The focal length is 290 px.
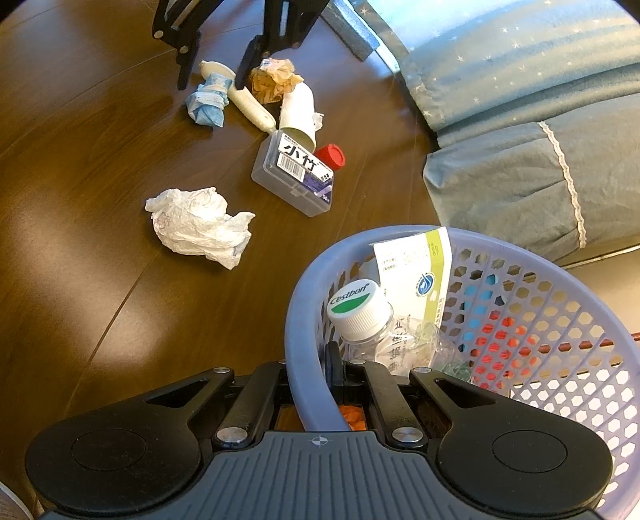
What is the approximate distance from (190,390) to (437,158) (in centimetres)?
72.6

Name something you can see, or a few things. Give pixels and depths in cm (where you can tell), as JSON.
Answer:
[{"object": "mask", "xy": [208, 102], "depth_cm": 21.0}, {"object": "lavender basket", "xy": [303, 320]}, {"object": "bottle", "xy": [360, 312]}, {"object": "carton", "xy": [416, 272]}]

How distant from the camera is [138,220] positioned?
0.566 feet

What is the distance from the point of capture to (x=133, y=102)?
18.1cm

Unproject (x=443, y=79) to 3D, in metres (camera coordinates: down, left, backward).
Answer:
(-0.521, -0.352, -0.578)

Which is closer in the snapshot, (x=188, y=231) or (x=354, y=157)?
(x=188, y=231)

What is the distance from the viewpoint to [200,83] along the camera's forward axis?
0.235m

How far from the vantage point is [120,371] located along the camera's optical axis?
0.141 m

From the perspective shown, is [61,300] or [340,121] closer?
[61,300]

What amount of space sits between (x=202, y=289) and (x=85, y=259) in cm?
8.5

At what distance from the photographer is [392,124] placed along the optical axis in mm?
546

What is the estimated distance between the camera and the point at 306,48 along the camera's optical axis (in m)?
0.376

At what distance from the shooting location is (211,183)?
223 millimetres

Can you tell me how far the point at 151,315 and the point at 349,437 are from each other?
0.156 meters

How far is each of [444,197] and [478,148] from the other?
0.151 metres

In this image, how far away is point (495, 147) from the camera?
0.512 m

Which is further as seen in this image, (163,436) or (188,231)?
(188,231)

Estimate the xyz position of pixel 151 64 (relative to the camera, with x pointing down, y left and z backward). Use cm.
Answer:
(-20.6, 15.0, -19.6)
